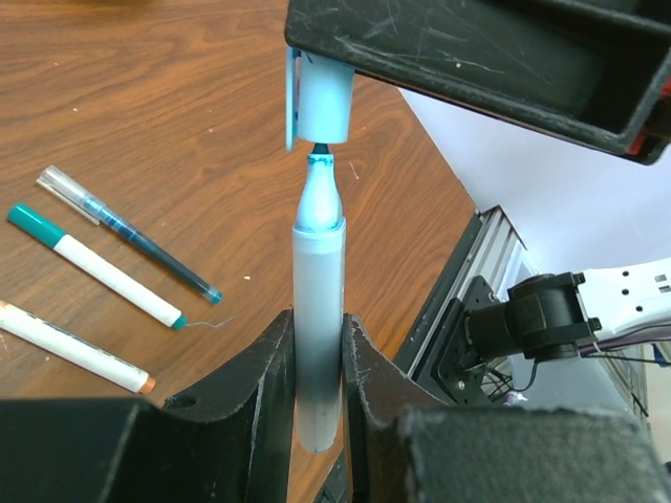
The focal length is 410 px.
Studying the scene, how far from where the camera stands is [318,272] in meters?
0.12

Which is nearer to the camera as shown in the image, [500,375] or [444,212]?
[500,375]

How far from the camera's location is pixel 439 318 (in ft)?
1.67

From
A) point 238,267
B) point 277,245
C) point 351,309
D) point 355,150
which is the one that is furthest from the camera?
point 355,150

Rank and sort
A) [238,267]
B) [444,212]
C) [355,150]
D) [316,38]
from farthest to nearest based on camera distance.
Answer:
[444,212]
[355,150]
[238,267]
[316,38]

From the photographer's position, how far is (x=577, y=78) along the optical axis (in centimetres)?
9.1

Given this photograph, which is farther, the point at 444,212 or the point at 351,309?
the point at 444,212

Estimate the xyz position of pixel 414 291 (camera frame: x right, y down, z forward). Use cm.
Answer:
(8.6, 4.4, 48.6)

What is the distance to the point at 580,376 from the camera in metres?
0.70

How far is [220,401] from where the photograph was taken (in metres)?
0.07

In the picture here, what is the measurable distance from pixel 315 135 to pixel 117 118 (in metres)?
0.27

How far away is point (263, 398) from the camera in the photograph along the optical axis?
0.269 ft

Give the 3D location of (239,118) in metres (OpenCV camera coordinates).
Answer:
(-0.099, -0.131, 0.393)

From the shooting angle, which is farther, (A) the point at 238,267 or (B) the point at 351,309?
(B) the point at 351,309

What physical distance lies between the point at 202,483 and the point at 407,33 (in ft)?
0.31

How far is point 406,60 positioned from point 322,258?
0.179ft

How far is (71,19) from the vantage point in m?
0.31

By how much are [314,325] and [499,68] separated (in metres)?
0.08

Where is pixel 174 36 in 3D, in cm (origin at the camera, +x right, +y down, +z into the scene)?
(-15.5, -20.3, 37.5)

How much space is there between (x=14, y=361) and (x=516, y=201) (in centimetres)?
69.5

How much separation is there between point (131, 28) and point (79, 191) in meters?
0.17

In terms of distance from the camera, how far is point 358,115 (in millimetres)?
534

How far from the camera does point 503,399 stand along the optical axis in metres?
0.52
